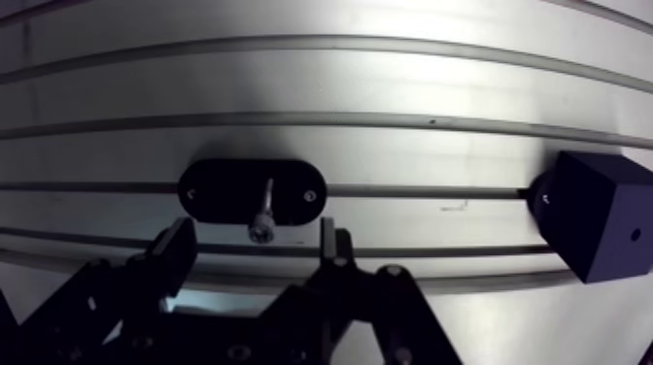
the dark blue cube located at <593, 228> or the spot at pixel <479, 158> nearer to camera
the dark blue cube located at <593, 228>
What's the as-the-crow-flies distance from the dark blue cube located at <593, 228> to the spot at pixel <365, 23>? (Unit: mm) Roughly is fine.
200 millimetres
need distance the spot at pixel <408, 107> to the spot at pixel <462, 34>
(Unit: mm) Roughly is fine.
61 millimetres
